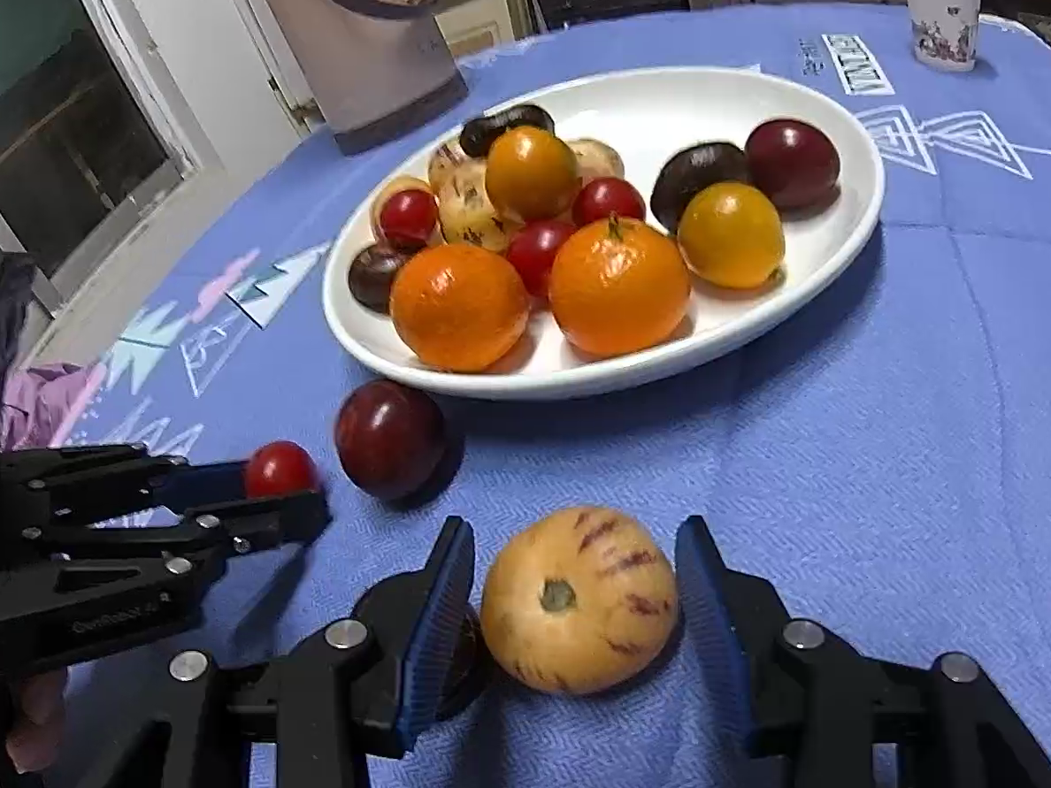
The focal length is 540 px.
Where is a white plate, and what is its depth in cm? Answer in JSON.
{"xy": [647, 115], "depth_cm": 29.6}
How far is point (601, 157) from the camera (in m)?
0.232
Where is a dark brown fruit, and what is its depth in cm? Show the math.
Position in the image: (391, 431)
Edge pixels: (363, 490), (414, 388)
Size in the image = sqrt((414 - 363)^2 + (490 - 388)^2) = 114 px
Actual size: about 3.7 cm
Depth = focal length * actual size / size in the image = 540 * 3.7 / 114 = 17.5 cm
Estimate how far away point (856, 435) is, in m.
0.145
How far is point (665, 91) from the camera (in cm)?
29.0
